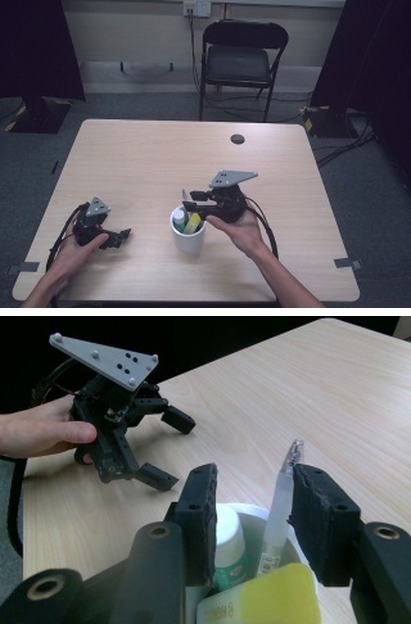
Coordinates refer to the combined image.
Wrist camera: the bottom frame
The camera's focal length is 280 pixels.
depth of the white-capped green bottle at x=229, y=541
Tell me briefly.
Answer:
Looks like 13.9 cm.
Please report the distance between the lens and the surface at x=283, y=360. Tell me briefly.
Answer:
Somewhere near 46.1 cm.
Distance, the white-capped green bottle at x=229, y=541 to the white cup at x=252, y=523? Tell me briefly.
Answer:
Roughly 2.4 cm.
